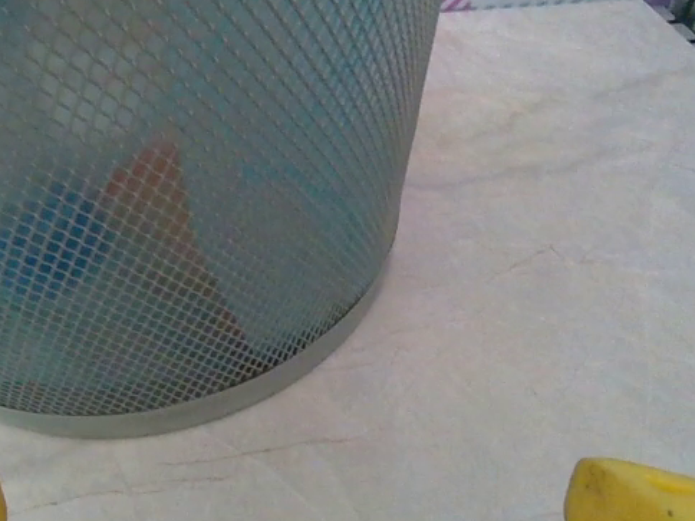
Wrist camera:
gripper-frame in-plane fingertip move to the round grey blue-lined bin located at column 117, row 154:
1.2 in to the left and 1.9 in up.
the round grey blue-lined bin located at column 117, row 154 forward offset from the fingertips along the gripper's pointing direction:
1.4 in.
